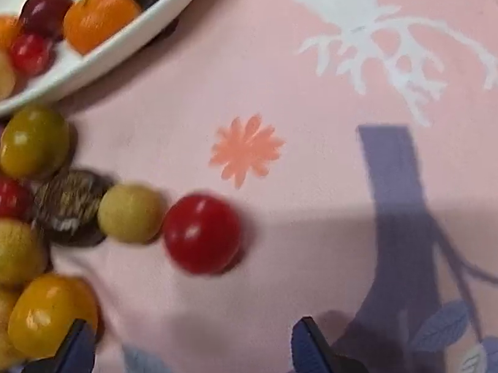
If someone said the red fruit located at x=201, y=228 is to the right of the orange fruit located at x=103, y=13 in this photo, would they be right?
yes

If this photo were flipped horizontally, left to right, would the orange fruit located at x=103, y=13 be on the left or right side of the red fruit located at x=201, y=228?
right

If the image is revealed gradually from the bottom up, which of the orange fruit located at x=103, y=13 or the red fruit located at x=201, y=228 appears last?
the orange fruit

